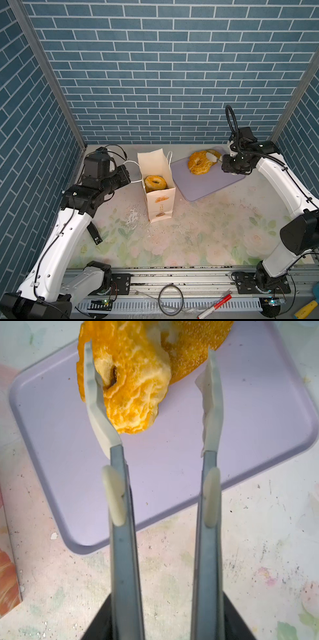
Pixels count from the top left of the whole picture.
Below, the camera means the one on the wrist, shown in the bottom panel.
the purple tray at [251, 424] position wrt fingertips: right 5 inches; up 0 inches; forward 9 inches
